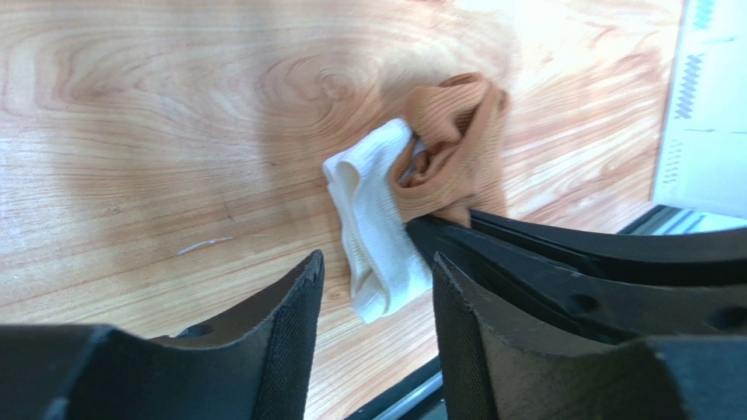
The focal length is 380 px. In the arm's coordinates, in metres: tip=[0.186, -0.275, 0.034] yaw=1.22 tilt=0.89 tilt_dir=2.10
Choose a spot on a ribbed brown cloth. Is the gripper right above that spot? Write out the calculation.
Ribbed brown cloth: at (455, 109)
Going straight down, the gripper lands at: (353, 250)
Error right in the image: about 0.029 m
Error up in the image: about 0.057 m
Image right, in the arm's axes = (cos(yaw), sin(yaw)) = (cos(1.22), sin(1.22)) = (0.344, 0.939)
Image up, in the arm's axes = (-sin(yaw), cos(yaw)) = (-0.939, 0.344)
Move = error right * image right + error up * image up = 0.029 * (0.344, 0.939) + 0.057 * (-0.939, 0.344) = (-0.044, 0.047) m
Goal = tip + move = (0.186, -0.275) + (-0.044, 0.047) = (0.142, -0.228) m
Length of the move = sqrt((-0.044)^2 + 0.047^2) = 0.064 m
Lined up (within 0.02 m)? 0.064 >= 0.02, so no
